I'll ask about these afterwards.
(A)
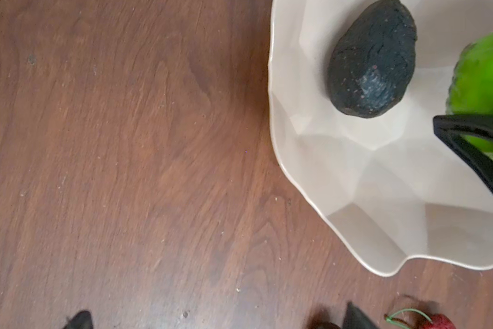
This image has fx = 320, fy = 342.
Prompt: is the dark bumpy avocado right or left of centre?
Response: Right.

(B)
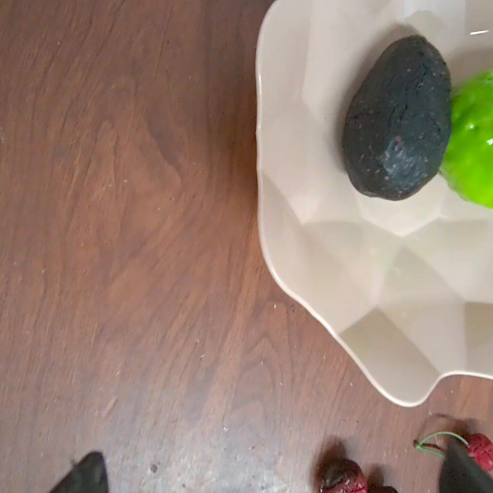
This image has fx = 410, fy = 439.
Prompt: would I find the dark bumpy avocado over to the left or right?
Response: Right.

